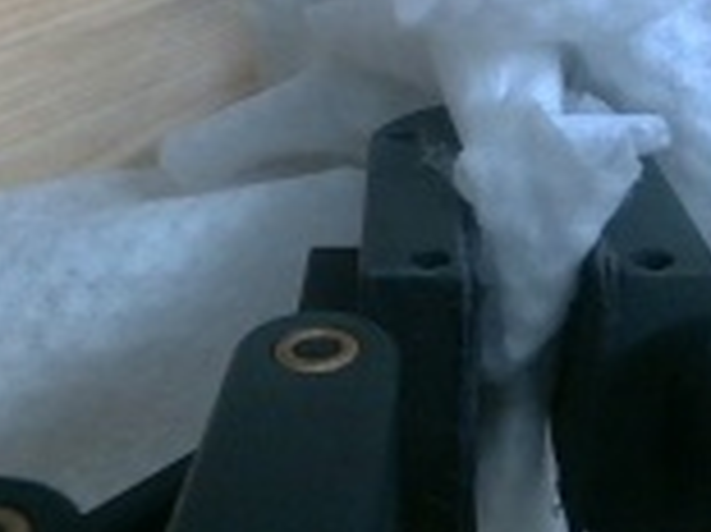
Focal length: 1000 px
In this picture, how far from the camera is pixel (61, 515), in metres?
0.062 meters.
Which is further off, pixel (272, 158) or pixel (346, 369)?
Pixel (272, 158).
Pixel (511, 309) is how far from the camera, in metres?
0.084 meters.
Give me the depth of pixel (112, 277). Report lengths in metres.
0.098 meters.
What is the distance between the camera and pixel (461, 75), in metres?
0.083 meters.
